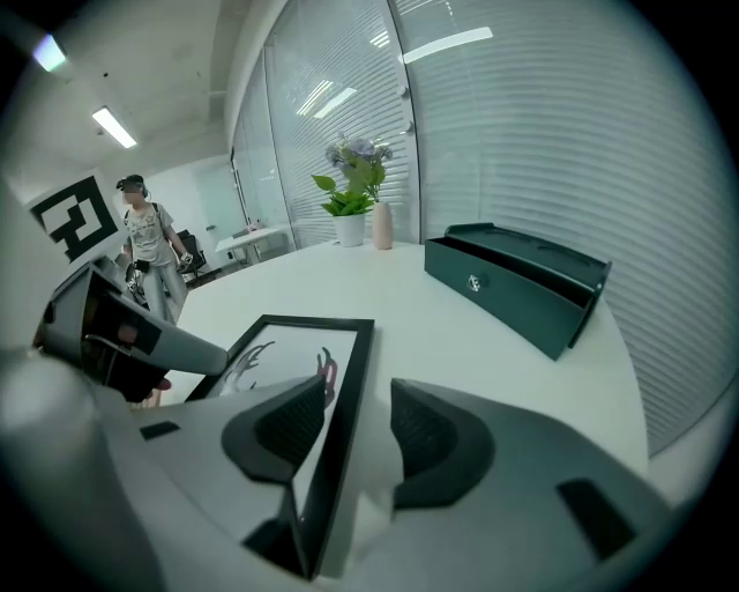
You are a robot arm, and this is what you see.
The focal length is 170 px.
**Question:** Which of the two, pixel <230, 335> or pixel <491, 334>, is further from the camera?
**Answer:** pixel <230, 335>

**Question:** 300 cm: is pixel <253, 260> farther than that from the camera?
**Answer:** no

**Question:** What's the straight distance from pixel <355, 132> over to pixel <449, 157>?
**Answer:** 35.6 cm

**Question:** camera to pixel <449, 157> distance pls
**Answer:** 33.4 cm

